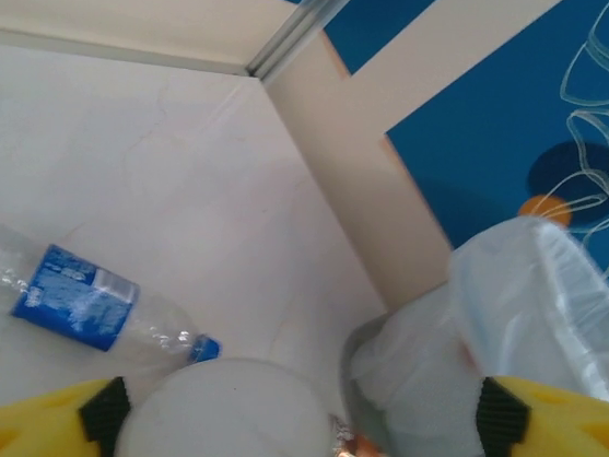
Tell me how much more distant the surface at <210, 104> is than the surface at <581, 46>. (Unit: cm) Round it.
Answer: The surface at <210, 104> is farther by 10 cm.
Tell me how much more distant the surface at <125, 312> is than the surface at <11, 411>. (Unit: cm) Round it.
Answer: The surface at <125, 312> is farther by 26 cm.
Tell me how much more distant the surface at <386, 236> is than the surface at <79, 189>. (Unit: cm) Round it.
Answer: The surface at <386, 236> is farther by 31 cm.
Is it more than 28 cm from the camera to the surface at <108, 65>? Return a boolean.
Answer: true
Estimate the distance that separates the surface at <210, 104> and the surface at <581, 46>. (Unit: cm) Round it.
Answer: I'd say 49 cm.
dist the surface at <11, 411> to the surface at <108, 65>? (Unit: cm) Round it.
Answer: The distance is about 54 cm.
